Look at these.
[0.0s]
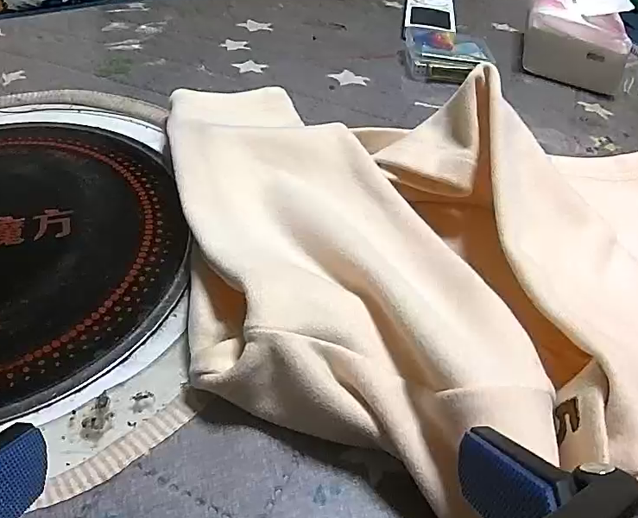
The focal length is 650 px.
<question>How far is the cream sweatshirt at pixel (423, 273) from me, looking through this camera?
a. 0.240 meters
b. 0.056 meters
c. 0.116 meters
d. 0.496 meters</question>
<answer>a.</answer>
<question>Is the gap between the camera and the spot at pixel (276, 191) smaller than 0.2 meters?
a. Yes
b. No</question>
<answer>b.</answer>
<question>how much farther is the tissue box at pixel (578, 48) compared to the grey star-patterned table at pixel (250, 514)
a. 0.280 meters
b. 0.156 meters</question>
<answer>a.</answer>
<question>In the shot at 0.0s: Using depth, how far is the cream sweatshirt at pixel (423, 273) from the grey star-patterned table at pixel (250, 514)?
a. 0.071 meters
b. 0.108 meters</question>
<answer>b.</answer>
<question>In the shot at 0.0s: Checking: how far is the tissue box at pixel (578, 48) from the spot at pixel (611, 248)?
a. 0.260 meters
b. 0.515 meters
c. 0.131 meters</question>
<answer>a.</answer>
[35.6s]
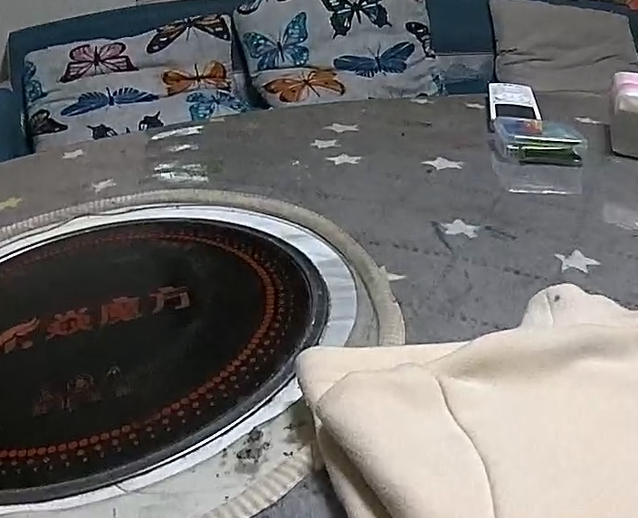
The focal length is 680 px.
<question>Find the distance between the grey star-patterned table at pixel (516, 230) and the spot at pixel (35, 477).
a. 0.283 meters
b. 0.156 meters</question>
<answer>a.</answer>
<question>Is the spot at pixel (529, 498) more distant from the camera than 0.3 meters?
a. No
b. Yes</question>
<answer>a.</answer>
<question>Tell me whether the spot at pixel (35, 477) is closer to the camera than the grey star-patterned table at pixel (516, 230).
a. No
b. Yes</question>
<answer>b.</answer>
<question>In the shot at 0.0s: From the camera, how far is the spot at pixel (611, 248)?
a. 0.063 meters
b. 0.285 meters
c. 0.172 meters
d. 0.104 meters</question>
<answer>b.</answer>
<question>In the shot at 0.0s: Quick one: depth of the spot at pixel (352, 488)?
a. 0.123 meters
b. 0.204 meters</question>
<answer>b.</answer>
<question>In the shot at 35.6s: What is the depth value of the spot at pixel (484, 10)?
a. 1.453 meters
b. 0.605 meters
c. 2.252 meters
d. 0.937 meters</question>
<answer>c.</answer>
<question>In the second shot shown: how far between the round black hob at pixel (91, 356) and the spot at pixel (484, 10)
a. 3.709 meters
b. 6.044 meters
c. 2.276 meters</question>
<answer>c.</answer>
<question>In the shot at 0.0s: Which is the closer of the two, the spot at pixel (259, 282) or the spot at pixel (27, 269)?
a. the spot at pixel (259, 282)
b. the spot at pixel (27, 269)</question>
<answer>a.</answer>
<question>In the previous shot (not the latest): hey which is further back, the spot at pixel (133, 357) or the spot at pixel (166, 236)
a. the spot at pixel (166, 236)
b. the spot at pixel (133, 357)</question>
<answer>a.</answer>
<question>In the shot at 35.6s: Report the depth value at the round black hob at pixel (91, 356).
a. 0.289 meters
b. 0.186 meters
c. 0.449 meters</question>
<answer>a.</answer>
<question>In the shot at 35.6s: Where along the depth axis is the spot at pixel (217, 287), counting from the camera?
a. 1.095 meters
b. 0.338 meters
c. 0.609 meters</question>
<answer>b.</answer>
